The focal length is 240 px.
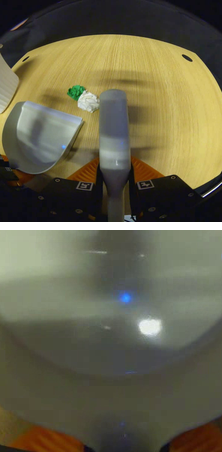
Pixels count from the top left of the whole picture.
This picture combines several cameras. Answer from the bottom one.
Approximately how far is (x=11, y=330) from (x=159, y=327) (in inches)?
3.66

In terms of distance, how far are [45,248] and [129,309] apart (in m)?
0.069

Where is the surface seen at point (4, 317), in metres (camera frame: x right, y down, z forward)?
(-0.068, -0.015, 0.142)

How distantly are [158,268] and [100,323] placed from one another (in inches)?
2.10

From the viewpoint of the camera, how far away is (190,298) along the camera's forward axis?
0.144m

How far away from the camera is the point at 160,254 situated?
0.458 feet

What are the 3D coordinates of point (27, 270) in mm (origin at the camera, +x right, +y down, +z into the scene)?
(-54, -49, 138)

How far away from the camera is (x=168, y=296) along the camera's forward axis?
14.4cm

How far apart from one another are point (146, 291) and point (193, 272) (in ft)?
0.112

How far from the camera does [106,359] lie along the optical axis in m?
0.147

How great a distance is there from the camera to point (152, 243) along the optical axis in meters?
0.138

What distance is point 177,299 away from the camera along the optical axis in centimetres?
14.4

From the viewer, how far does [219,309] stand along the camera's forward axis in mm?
143

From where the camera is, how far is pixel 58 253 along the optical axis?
0.137m

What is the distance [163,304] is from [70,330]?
6.1cm

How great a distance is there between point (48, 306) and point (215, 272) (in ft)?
0.365

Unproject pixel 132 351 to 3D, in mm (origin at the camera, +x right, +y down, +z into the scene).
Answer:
(13, 8, 147)

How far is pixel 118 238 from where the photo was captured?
0.137 metres
